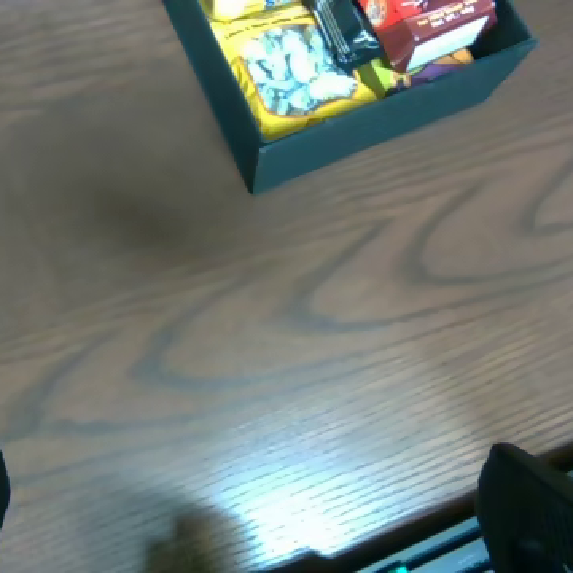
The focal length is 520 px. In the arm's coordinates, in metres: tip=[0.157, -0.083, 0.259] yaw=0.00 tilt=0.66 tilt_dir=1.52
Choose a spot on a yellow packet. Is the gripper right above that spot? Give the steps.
Yellow packet: at (300, 89)
Where the gripper would land: (221, 413)
Gap right in the image ≈ 0.052 m
Gap up in the image ≈ 0.225 m
Image right, in the arm's axes = (cos(yaw), sin(yaw)) = (cos(0.00), sin(0.00)) = (1.000, 0.000)
Image up, in the arm's axes = (-sin(yaw), cos(yaw)) = (0.000, 1.000)
Move = gap right × image right + gap up × image up = 0.052 × (1.000, 0.000) + 0.225 × (0.000, 1.000) = (0.052, 0.225) m
New position = tip + move = (0.157, -0.083) + (0.052, 0.225) = (0.209, 0.142) m
Length of the move = √(0.052² + 0.225²) = 0.231 m
Lined up (within 0.02 m)? 0.231 ≥ 0.02, so no
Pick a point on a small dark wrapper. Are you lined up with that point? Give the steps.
Small dark wrapper: at (346, 29)
Where the gripper would land: (221, 413)
Gap right in the image ≈ 0.083 m
Gap up in the image ≈ 0.264 m
Image right, in the arm's axes = (cos(yaw), sin(yaw)) = (cos(0.00), sin(0.00)) = (1.000, 0.000)
Image up, in the arm's axes = (-sin(yaw), cos(yaw)) = (0.000, 1.000)
Move = gap right × image right + gap up × image up = 0.083 × (1.000, 0.000) + 0.264 × (0.000, 1.000) = (0.083, 0.264) m
New position = tip + move = (0.157, -0.083) + (0.083, 0.264) = (0.240, 0.181) m
Length of the move = √(0.083² + 0.264²) = 0.277 m
Lined up (within 0.02 m)? 0.277 ≥ 0.02, so no
